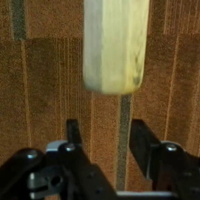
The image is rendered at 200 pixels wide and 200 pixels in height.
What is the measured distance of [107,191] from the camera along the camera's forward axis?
8.9 cm

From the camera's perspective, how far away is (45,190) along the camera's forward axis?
116mm

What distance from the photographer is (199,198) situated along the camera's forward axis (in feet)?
0.294

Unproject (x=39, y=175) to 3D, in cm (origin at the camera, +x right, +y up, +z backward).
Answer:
(-2.7, -3.4, -11.1)

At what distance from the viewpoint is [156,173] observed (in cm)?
13.4

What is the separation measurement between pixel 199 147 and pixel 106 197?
0.286 m

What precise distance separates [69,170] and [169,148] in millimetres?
56

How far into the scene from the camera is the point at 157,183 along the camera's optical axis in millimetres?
129

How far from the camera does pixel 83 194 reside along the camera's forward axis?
86 mm

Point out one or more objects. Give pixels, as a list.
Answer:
- handle [114,37]

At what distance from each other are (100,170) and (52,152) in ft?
0.111

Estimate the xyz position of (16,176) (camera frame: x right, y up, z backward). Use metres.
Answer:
(-0.033, -0.031, -0.097)

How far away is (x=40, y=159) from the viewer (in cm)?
11.4

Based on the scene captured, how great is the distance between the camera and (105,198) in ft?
0.277

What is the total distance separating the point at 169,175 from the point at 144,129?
0.170 feet
